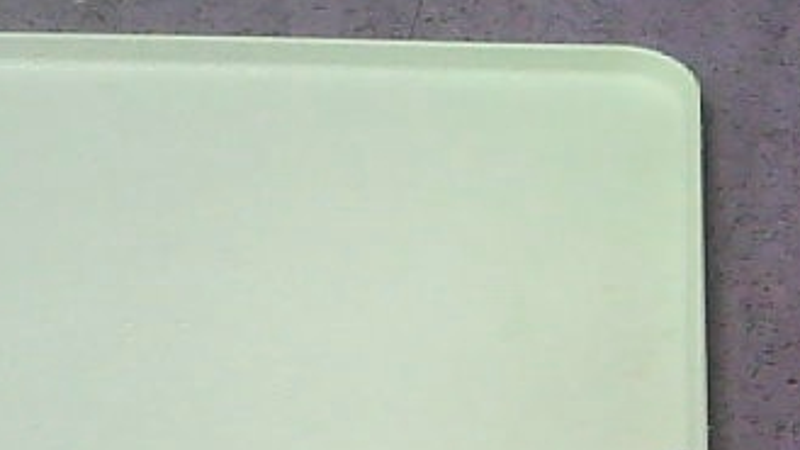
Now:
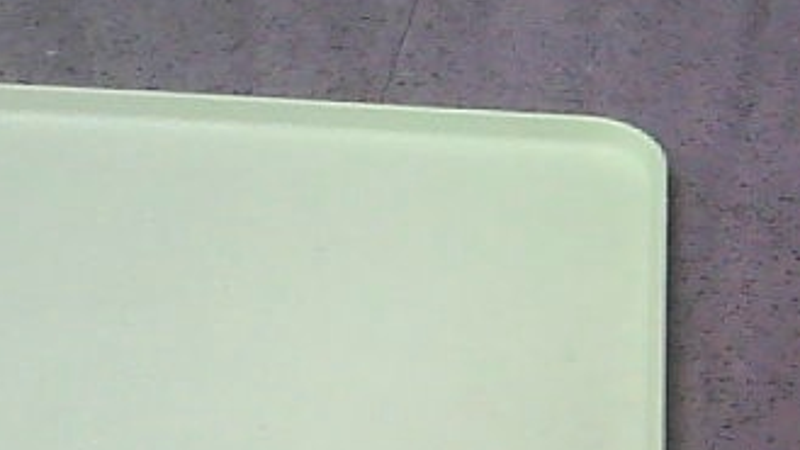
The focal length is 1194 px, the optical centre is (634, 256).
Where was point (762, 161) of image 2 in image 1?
[797, 86]
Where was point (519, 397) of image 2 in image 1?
[558, 328]
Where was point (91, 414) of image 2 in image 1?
[136, 356]
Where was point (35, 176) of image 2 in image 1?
[69, 124]
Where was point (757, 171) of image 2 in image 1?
[792, 96]
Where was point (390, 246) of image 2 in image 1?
[424, 183]
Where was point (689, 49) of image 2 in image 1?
out of view
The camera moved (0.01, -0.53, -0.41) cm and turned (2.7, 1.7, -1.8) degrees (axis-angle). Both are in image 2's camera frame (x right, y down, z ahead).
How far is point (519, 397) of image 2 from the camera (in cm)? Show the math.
Same point in image 1: (558, 328)
Lens distortion: small
Corrected for the turn = (558, 328) rotated by (-2.7, -1.7, 1.8) degrees = (519, 382)
Shift in y = 382 - 397 = -15 px
Pixels from centre = 382 - 256 = 126 px
Depth = (focal length * move down - pixels from centre * move ahead) / shift = (1194 * (-0.53) - 126 * (-0.41)) / (-15) = (-632.82 - (-51.66)) / (-15) = -581.16 / (-15) = 38.7 cm
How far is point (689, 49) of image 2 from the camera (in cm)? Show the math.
Same point in image 1: out of view, so can't triangulate
Depth ≈ 57.4 cm
